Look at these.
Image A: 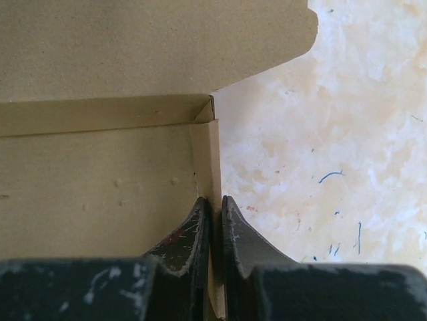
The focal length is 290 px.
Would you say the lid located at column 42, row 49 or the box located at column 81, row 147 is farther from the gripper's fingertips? The lid.
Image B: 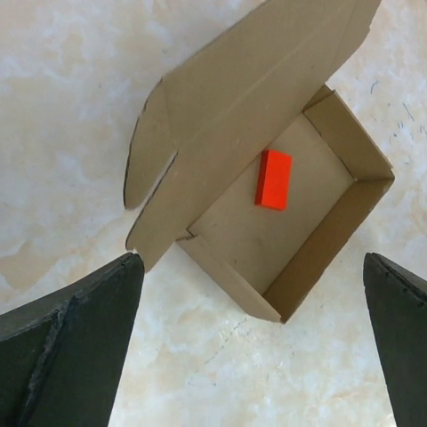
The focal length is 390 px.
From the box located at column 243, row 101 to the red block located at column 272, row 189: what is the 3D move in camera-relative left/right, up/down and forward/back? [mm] Right 22 millimeters; down 39 millimeters; forward 129 millimeters.
